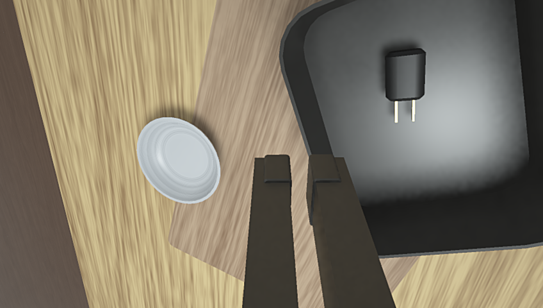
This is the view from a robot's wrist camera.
Input: In the approach direction, what's the distance between the fingertips and the plug?
Output: Roughly 12.5 centimetres ahead of the tips.
Input: How far apart sideways are the gripper tips and the plug, and in what direction?
Output: About 8.9 centimetres to the right.
